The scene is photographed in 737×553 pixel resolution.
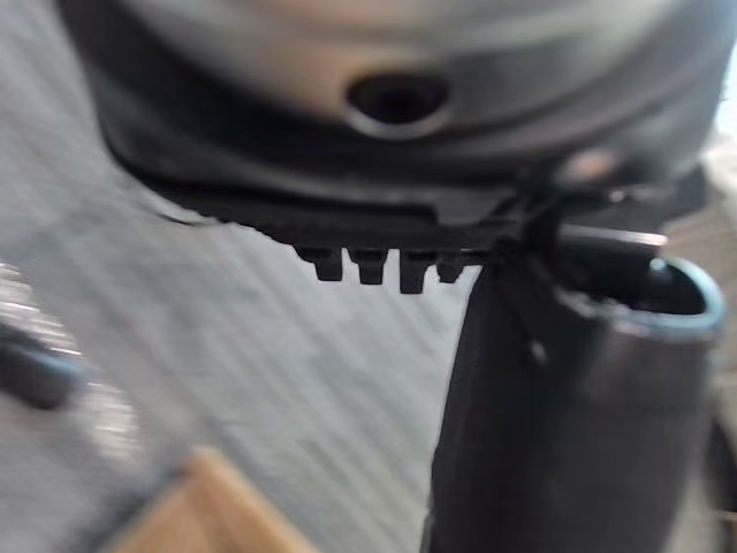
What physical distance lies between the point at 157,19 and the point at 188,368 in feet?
2.24

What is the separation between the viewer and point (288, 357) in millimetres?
746

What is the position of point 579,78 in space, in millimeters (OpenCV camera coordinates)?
(23, -25, 41)

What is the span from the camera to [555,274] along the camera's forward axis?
5.3 centimetres

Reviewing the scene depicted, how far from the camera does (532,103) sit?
42mm

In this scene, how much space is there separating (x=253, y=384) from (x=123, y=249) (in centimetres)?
33.1

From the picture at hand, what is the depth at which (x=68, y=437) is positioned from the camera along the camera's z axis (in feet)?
1.59

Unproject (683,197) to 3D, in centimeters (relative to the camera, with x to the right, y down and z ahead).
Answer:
(4.5, -1.5, 5.2)

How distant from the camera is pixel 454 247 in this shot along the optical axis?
0.07 m

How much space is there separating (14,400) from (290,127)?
25.42 inches

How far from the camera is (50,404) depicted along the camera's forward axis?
47.0cm

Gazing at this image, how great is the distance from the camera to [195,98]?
46mm

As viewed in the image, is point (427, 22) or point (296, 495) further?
point (296, 495)

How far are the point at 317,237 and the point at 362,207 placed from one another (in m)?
0.02

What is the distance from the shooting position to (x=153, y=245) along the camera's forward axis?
0.61 meters

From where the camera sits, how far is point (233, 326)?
0.68 metres

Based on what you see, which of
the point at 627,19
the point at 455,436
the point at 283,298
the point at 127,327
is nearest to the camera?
the point at 627,19

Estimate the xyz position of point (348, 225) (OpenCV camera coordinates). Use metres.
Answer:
(-0.007, -0.013, 0.062)

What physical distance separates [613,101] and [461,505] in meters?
0.07

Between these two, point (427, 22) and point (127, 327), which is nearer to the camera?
point (427, 22)

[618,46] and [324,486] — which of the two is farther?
[324,486]

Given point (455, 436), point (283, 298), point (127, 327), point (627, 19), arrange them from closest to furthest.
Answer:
1. point (627, 19)
2. point (455, 436)
3. point (127, 327)
4. point (283, 298)

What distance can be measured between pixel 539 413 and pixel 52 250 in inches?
27.79
